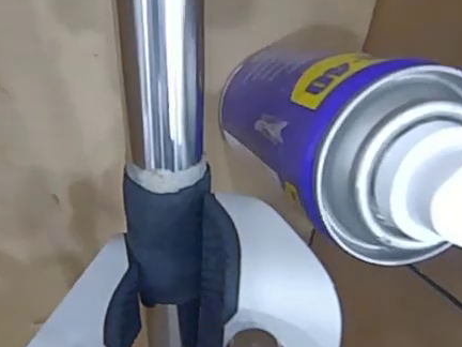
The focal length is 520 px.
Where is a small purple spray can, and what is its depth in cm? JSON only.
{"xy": [394, 157], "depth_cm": 9.8}
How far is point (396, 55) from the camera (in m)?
0.172
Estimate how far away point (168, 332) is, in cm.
12.8
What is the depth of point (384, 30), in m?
0.179
